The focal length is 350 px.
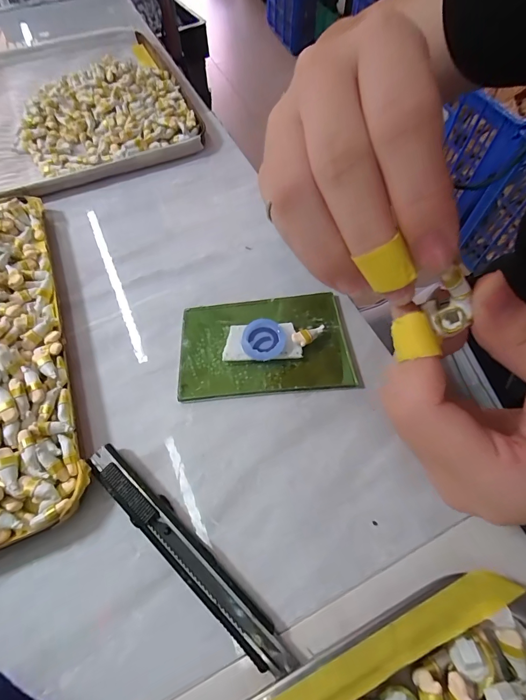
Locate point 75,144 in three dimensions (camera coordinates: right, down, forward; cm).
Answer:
(-16.7, -18.3, 31.0)

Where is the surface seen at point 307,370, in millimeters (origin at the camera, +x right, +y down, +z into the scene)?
(27, 12, 213)

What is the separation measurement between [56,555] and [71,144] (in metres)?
0.32

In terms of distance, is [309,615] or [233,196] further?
[233,196]

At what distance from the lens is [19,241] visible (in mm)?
251

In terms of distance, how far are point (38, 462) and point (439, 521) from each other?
0.20 metres

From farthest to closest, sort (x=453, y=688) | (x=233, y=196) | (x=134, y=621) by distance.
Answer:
(x=233, y=196)
(x=134, y=621)
(x=453, y=688)

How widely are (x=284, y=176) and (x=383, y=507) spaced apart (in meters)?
0.16

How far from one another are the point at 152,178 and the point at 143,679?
32.7 centimetres

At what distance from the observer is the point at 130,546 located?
0.556 feet

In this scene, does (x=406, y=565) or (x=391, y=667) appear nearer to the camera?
(x=391, y=667)

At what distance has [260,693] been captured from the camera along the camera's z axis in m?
0.13

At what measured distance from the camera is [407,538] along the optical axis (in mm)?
172

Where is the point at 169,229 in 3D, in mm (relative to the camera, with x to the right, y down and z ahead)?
(-73, -95, 272)

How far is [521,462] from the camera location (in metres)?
0.11

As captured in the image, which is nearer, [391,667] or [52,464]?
[391,667]

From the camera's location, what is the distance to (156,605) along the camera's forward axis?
0.16 metres

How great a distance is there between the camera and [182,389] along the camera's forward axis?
0.667ft

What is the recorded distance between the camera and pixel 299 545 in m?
0.17

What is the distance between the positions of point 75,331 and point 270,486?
15.7 cm

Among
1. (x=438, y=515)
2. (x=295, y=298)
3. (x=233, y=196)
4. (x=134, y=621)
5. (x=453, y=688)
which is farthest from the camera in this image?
(x=233, y=196)

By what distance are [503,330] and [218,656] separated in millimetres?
174

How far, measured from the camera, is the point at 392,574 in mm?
164
